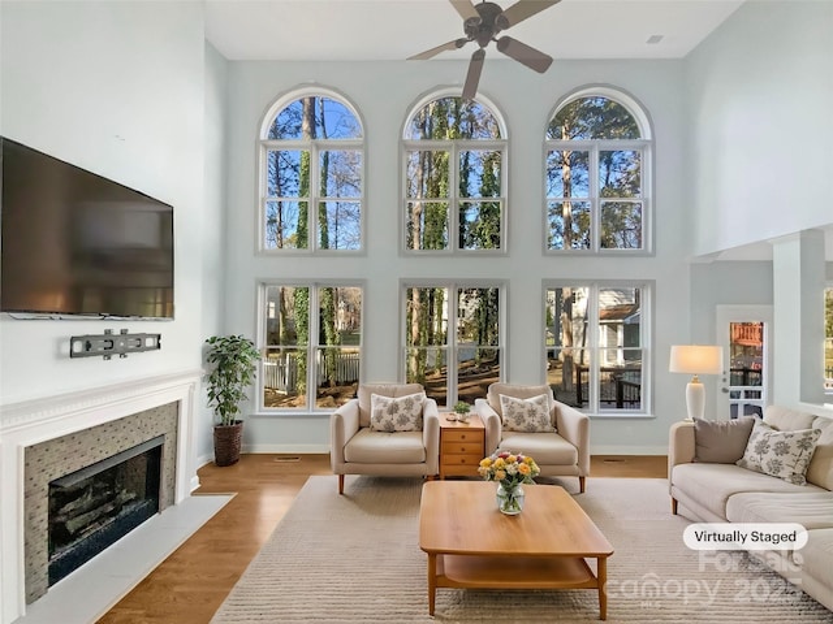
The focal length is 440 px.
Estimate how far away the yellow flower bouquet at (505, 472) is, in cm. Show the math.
Edges: (479, 465), (538, 474)
Actual size: about 37.7 cm
Apparent size = sqrt((538 - 479)^2 + (474 - 465)^2) = 60 px
Depth = focal length * actual size / apparent size = 440 * 37.7 / 60 = 276.5 cm
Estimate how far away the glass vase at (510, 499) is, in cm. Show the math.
Edges: (510, 486), (510, 516)
Actual size: about 18.8 cm
Apparent size = 516 - 486 = 30 px
Depth = focal length * actual size / apparent size = 440 * 18.8 / 30 = 275.7 cm
